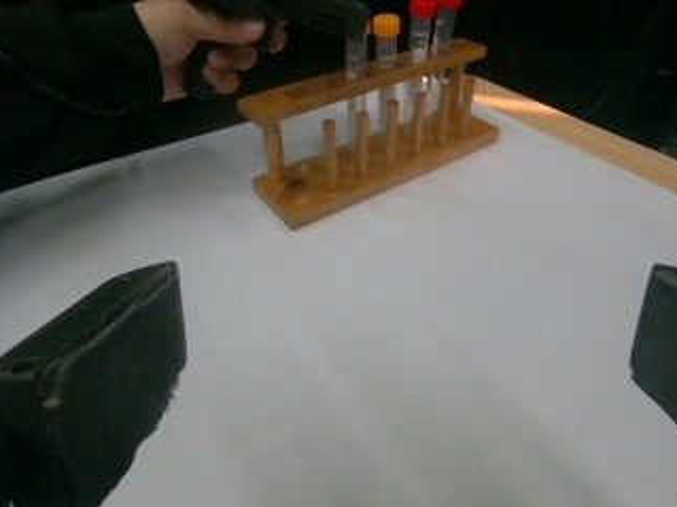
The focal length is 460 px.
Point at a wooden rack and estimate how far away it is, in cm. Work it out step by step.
Pixel: (308, 187)
Edge pixels: (359, 78), (388, 187)
Size in pixels = sqrt((388 - 359)**2 + (187 - 78)**2) = 113 px
True size ~ 9.1 cm
Depth = focal length * true size / size in pixels = 460 * 9.1 / 113 = 37.0 cm
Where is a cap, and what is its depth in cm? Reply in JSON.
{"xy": [387, 22], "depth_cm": 36.0}
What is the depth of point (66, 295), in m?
0.315
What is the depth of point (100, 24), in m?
0.318
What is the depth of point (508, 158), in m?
0.443
